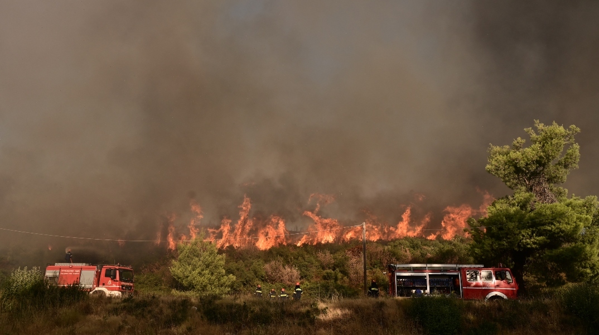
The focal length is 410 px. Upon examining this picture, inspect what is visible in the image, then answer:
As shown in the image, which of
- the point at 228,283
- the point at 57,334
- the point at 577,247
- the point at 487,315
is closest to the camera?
the point at 57,334

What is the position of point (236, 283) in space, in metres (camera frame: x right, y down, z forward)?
(-9.52, 17.41, 61.22)

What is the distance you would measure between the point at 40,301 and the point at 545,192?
38.0m

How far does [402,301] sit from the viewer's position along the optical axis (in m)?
21.8

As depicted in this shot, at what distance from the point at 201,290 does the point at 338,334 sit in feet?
131

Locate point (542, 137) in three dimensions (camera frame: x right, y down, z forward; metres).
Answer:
(21.80, -2.68, 36.53)

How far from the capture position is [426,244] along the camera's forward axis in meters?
79.5

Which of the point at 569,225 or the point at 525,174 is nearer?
the point at 569,225

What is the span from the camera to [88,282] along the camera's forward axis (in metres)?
30.5

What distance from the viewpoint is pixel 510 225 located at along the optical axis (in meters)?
32.4

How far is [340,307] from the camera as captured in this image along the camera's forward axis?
858 inches

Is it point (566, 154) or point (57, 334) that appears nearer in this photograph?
point (57, 334)

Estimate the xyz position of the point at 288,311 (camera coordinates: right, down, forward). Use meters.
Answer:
(-0.60, 7.54, 21.30)

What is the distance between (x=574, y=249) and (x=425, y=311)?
16787 mm

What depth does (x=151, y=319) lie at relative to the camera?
19875mm

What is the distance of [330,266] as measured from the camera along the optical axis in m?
68.9

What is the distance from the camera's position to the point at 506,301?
71.6ft

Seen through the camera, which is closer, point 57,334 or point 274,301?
point 57,334

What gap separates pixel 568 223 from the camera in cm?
3059

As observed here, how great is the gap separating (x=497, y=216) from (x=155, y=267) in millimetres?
65617

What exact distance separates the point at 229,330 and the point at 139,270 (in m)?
65.4

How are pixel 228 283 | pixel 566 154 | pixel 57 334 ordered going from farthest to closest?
pixel 228 283, pixel 566 154, pixel 57 334

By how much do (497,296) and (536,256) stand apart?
10.6 m
